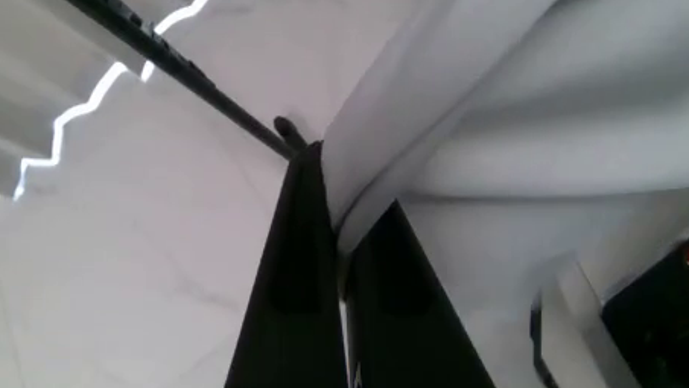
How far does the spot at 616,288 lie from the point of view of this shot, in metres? 0.664 m
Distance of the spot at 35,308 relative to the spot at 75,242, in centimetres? 20.8 cm
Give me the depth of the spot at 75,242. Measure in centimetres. 130.1 cm
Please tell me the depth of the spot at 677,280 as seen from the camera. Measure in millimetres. 646 mm
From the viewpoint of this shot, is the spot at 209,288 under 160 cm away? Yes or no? Yes
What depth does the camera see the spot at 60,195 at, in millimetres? 1365 mm
